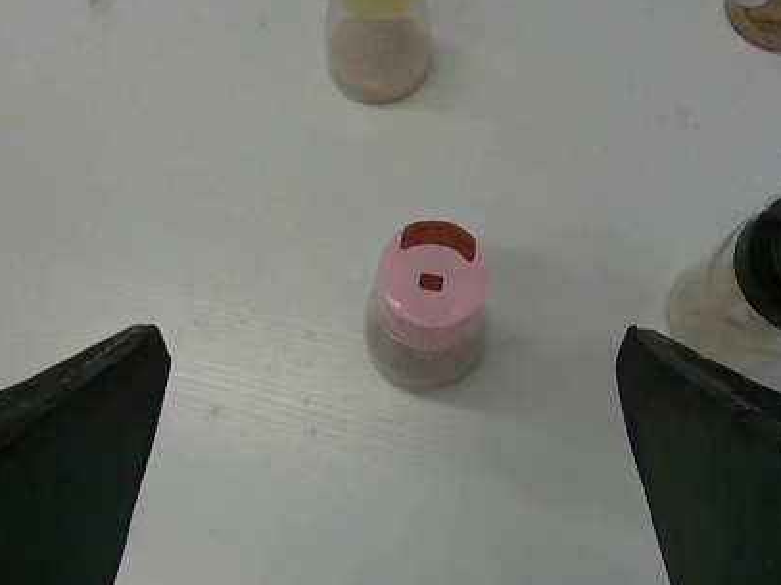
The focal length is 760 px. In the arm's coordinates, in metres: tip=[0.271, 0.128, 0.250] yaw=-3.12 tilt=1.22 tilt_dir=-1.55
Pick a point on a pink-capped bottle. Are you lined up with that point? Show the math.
Pink-capped bottle: at (428, 300)
Where the gripper would land if lowered vertically: (390, 451)
Error right in the image ≈ 0.015 m
Error up in the image ≈ 0.050 m
Image right, in the arm's axes = (cos(yaw), sin(yaw)) = (cos(-3.12), sin(-3.12)) = (-1.000, -0.022)
Image up, in the arm's axes = (-sin(yaw), cos(yaw)) = (0.022, -1.000)
Move = error right × image right + error up × image up = 0.015 × (-1.000, -0.022) + 0.050 × (0.022, -1.000) = (-0.014, -0.050) m
Target = tip + move = (0.271, 0.128) + (-0.014, -0.050) = (0.257, 0.078) m
Length of the move = √((-0.014)² + (-0.050)²) = 0.052 m
Lined up (within 0.02 m)? 0.052 ≥ 0.02, so no
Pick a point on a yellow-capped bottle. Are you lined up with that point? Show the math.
Yellow-capped bottle: at (378, 4)
Where the gripper would land if lowered vertically: (390, 451)
Error right in the image ≈ -0.007 m
Error up in the image ≈ 0.206 m
Image right, in the arm's axes = (cos(yaw), sin(yaw)) = (cos(-3.12), sin(-3.12)) = (-1.000, -0.022)
Image up, in the arm's axes = (-sin(yaw), cos(yaw)) = (0.022, -1.000)
Move = error right × image right + error up × image up = -0.007 × (-1.000, -0.022) + 0.206 × (0.022, -1.000) = (0.012, -0.206) m
Target = tip + move = (0.271, 0.128) + (0.012, -0.206) = (0.283, -0.078) m
Length of the move = √(0.012² + (-0.206)²) = 0.206 m
Lined up (within 0.02 m)? 0.206 ≥ 0.02, so no
